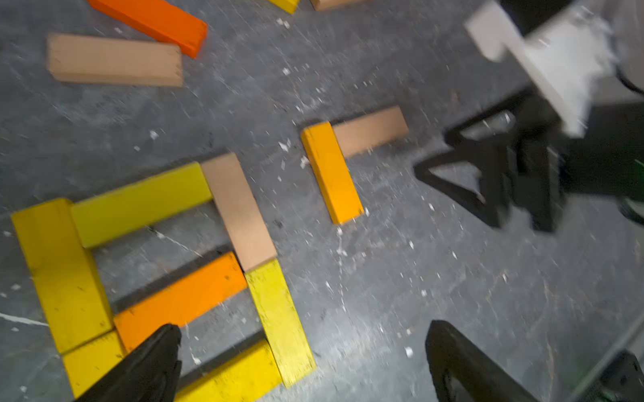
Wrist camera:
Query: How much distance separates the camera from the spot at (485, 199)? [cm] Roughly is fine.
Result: 20cm
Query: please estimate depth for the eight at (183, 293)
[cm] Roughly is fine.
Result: 19cm
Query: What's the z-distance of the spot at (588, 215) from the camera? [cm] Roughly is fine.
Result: 43cm
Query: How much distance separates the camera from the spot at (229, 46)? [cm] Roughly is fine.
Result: 25cm
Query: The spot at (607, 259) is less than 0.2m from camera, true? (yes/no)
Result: No
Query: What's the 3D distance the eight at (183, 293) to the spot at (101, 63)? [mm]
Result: 176mm
